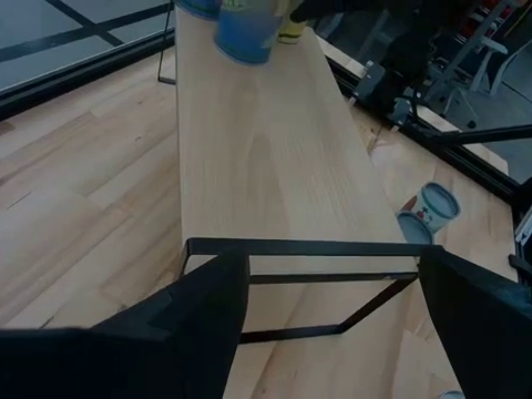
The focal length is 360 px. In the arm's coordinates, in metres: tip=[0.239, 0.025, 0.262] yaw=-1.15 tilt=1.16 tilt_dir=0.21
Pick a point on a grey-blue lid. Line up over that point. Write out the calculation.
Grey-blue lid: pixel (418, 234)
Where the gripper would land: below the image
Gap right in the image ≈ 0.254 m
Gap up in the image ≈ 0.251 m
Image right, in the arm's axes = (cos(yaw), sin(yaw)) = (cos(-1.15), sin(-1.15)) = (0.408, -0.913)
Image up, in the arm's axes = (-sin(yaw), cos(yaw)) = (0.913, 0.408)
Move = gap right * image right + gap up * image up = 0.254 * (0.408, -0.913) + 0.251 * (0.913, 0.408) = (0.333, -0.129) m
New position = tip + move = (0.239, 0.025) + (0.333, -0.129) = (0.572, -0.104) m
Length of the move = sqrt(0.333^2 + (-0.129)^2) = 0.357 m
Lined up before moving (within 0.02 m)? 0.357 >= 0.02, so no
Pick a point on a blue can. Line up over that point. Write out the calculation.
Blue can: pixel (251, 17)
Where the gripper would land: below the image
Gap right in the image ≈ -0.045 m
Gap up in the image ≈ 0.319 m
Image right, in the arm's axes = (cos(yaw), sin(yaw)) = (cos(-1.15), sin(-1.15)) = (0.408, -0.913)
Image up, in the arm's axes = (-sin(yaw), cos(yaw)) = (0.913, 0.408)
Move = gap right * image right + gap up * image up = -0.045 * (0.408, -0.913) + 0.319 * (0.913, 0.408) = (0.273, 0.171) m
New position = tip + move = (0.239, 0.025) + (0.273, 0.171) = (0.512, 0.196) m
Length of the move = sqrt(0.273^2 + 0.171^2) = 0.322 m
Lined up before moving (within 0.02 m)? 0.322 >= 0.02, so no
